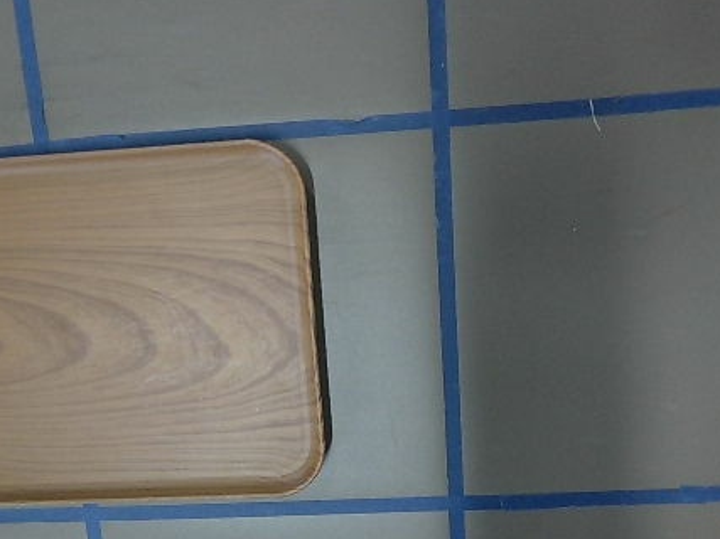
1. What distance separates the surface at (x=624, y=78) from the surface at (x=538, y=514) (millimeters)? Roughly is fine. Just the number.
271
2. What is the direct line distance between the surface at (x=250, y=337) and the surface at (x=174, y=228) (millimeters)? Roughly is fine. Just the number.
82
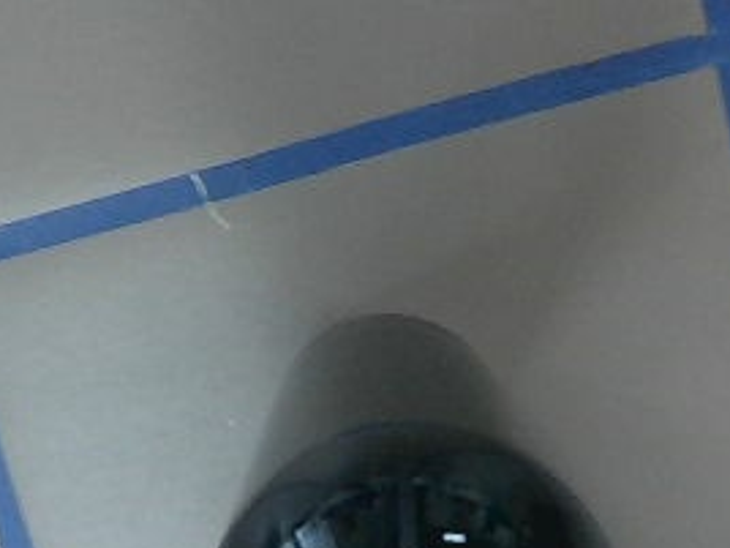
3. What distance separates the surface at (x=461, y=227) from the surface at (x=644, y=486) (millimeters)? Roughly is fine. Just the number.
96
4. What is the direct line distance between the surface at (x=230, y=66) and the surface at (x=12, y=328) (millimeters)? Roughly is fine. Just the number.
102
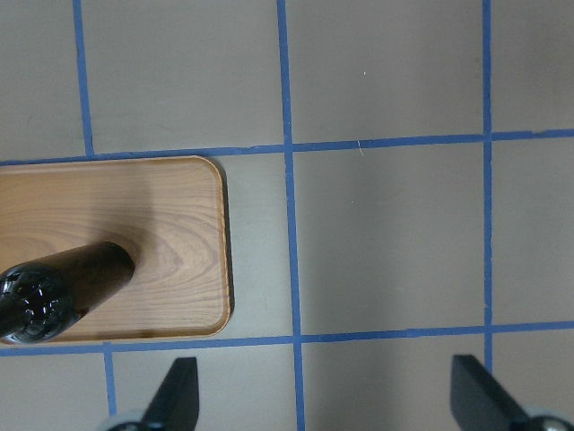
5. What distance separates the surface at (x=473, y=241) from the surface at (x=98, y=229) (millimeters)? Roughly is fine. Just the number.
467
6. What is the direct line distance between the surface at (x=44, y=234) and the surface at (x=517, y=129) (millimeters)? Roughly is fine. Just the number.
596
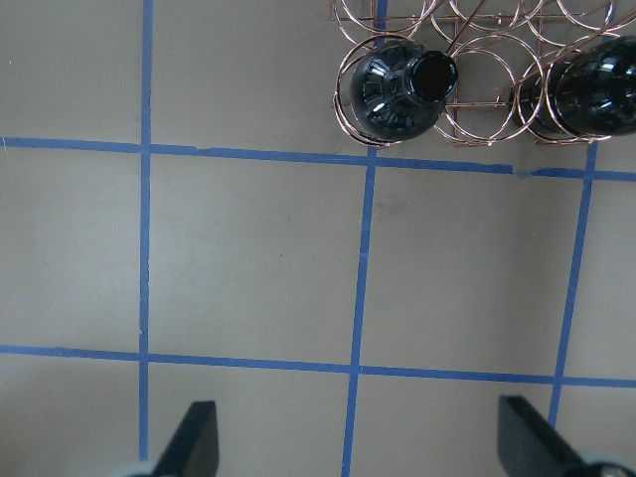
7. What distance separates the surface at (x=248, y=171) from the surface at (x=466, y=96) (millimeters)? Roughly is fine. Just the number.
245
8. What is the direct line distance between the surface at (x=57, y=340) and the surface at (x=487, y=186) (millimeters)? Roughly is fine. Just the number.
519
